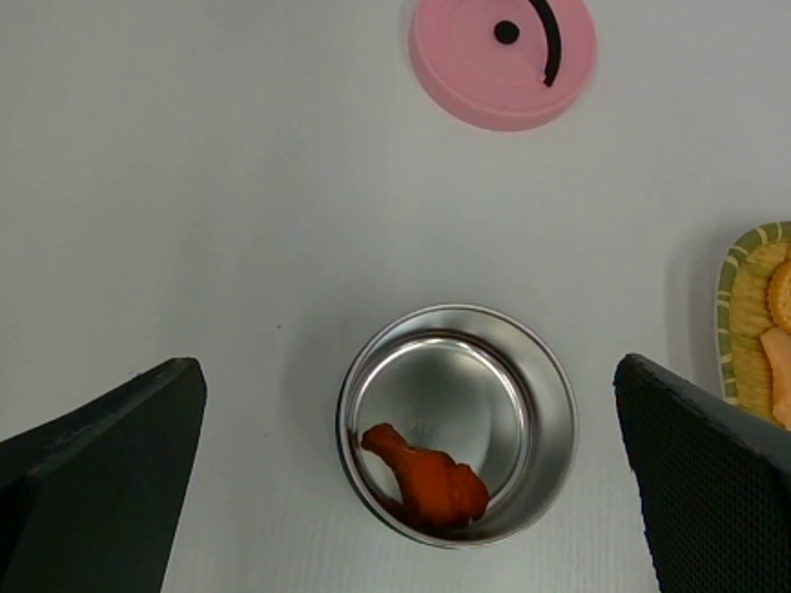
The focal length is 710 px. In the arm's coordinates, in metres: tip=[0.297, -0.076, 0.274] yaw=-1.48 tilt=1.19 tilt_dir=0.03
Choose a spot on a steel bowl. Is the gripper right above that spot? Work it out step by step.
Steel bowl: pixel (536, 409)
Going straight down, the gripper lands at: (341, 454)
Error right in the picture ~ 0.106 m
Error up in the picture ~ 0.028 m
Picture right, in the arm's axes = (cos(yaw), sin(yaw)) = (cos(-1.48), sin(-1.48)) = (0.091, -0.996)
Picture up, in the arm's axes = (-sin(yaw), cos(yaw)) = (0.996, 0.091)
Move = error right * picture right + error up * picture up = 0.106 * (0.091, -0.996) + 0.028 * (0.996, 0.091) = (0.038, -0.103) m
Goal = tip + move = (0.297, -0.076) + (0.038, -0.103) = (0.335, -0.179) m
Length of the move = sqrt(0.038**2 + (-0.103)**2) = 0.110 m
Lined up (within 0.02 m)? 0.110 >= 0.02, so no
